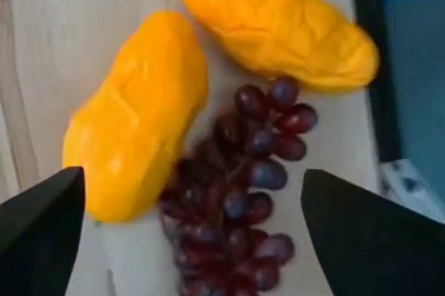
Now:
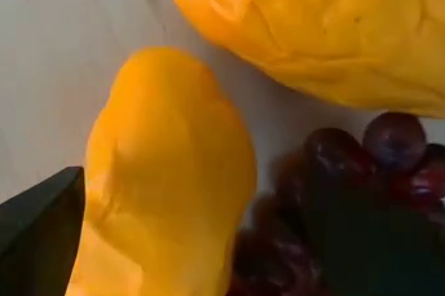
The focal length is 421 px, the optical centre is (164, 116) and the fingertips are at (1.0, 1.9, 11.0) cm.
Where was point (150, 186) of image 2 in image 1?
[154, 74]
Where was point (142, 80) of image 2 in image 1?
[159, 24]
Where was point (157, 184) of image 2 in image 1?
[158, 74]
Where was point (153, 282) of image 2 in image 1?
[143, 126]
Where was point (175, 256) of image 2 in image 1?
[161, 109]
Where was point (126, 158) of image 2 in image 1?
[145, 58]
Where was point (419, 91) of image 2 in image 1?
[297, 58]
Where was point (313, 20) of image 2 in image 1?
[253, 9]
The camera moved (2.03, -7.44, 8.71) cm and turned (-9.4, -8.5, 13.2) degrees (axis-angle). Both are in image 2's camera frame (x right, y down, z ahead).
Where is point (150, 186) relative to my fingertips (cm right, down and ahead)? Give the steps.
Match in image 1: (154, 74)
Lens distortion: small
Corrected for the turn = (154, 74) rotated by (9.4, 8.5, -13.2) degrees = (199, -1)
Disparity in y = -1 - 186 = -187 px
Pixels from centre = -1 - 116 = -117 px
Depth = (focal length · move down - pixels from centre · move ahead) / disparity = (421 · (-7.44) - (-117) · 8.71) / (-187) = (-3132.24 - (-1019.07)) / (-187) = -2113.17 / (-187) = 11.3 cm
Right of the camera = (x - centre x) · depth / focal length = (150 - 164) · 11.3 / 421 = -0.4 cm
Down from the camera = (y - centre y) · depth / focal length = (186 - 116) · 11.3 / 421 = 1.9 cm
From the fingertips = (right, down, depth) - fingertips = (-0.4, 1.9, 11.3) - (1.0, 1.9, 11.0) = (-1.4, 0.0, 0.3) cm
Between the fingers? yes
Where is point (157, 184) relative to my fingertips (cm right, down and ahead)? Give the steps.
Match in image 1: (158, 74)
Lens distortion: small
Corrected for the turn = (158, 74) rotated by (9.4, 8.5, -13.2) degrees = (203, -2)
Disparity in y = -2 - 184 = -186 px
Pixels from centre = -2 - 116 = -118 px
Depth = (focal length · move down - pixels from centre · move ahead) / disparity = (421 · (-7.44) - (-118) · 8.71) / (-186) = (-3132.24 - (-1027.78)) / (-186) = -2104.46 / (-186) = 11.3 cm
Right of the camera = (x - centre x) · depth / focal length = (157 - 164) · 11.3 / 421 = -0.2 cm
Down from the camera = (y - centre y) · depth / focal length = (184 - 116) · 11.3 / 421 = 1.8 cm
From the fingertips = (right, down, depth) - fingertips = (-0.2, 1.8, 11.3) - (1.0, 1.9, 11.0) = (-1.2, -0.1, 0.3) cm
Between the fingers? yes
